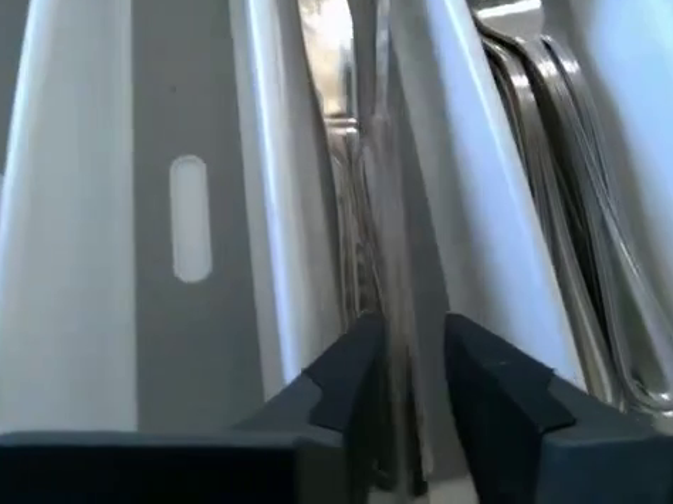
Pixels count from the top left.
* **gripper lateral delta to the knife @ (x=342, y=151):** 2 cm to the left
* **the knife @ (x=342, y=151) along-axis offset from the gripper tips:** 4 cm
